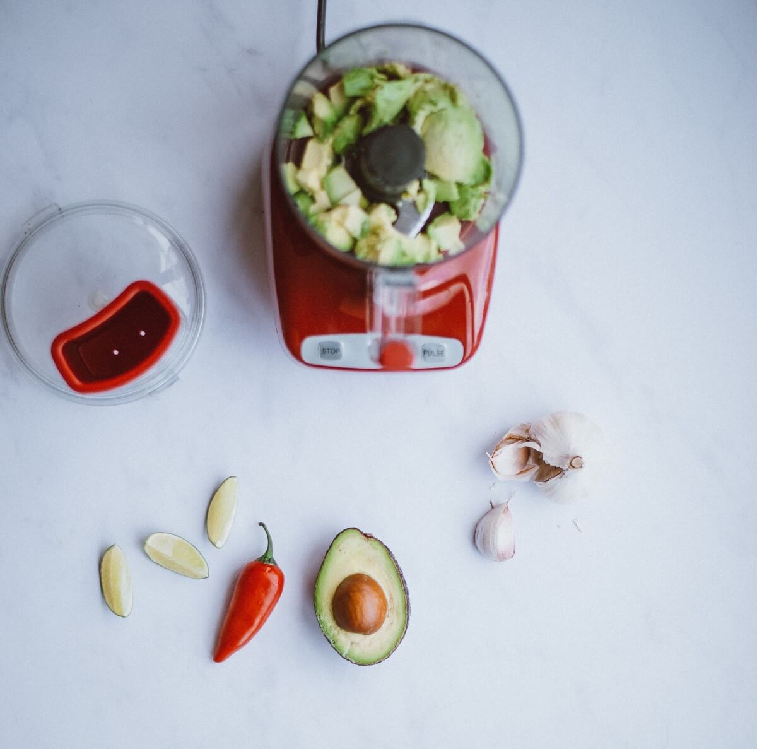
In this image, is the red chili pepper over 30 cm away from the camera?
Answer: Yes
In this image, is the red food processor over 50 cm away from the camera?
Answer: Yes
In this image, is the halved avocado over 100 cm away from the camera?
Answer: No
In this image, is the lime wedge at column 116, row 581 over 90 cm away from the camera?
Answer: No
